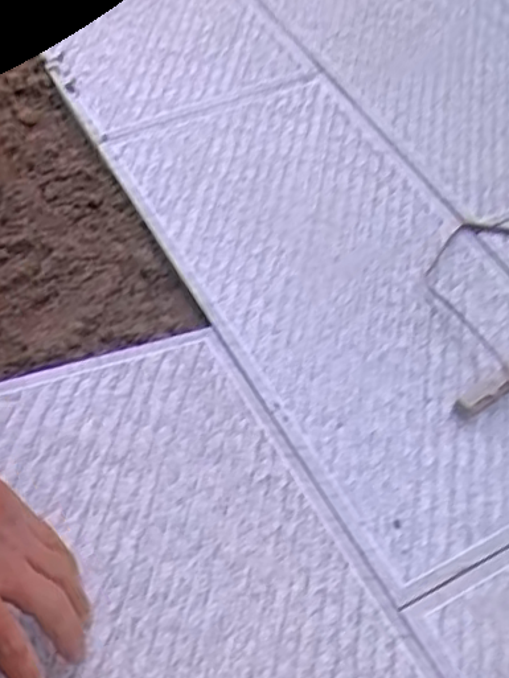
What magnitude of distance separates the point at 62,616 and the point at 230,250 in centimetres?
43.1

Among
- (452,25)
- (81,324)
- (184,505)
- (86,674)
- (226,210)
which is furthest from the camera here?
(452,25)

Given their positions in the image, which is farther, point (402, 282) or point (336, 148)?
point (336, 148)

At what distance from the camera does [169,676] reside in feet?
1.70

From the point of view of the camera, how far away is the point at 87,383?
66.7cm

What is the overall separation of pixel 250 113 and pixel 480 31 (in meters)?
0.34

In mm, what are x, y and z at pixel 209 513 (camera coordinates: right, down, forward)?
(-36, 140, 609)

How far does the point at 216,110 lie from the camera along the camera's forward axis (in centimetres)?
91.5

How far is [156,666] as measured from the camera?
52.1 centimetres

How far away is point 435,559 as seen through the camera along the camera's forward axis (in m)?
0.61

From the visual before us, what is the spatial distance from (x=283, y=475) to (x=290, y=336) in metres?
0.14

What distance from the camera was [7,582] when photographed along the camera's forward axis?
44.8cm

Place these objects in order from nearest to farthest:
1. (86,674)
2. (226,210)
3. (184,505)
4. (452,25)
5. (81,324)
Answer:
(86,674), (184,505), (81,324), (226,210), (452,25)

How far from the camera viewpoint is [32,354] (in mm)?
721

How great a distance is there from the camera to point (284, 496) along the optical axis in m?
0.63

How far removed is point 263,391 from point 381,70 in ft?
1.56

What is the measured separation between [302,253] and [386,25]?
0.39 m

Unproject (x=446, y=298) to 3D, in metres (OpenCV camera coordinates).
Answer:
(0.187, -0.039, 0.756)

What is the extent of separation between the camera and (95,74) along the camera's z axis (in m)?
0.94

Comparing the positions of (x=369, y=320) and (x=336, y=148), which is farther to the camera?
(x=336, y=148)

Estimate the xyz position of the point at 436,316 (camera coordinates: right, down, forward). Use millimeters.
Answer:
(176, -21, 746)

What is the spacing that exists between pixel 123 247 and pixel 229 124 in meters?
0.21

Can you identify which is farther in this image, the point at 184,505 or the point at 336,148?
the point at 336,148
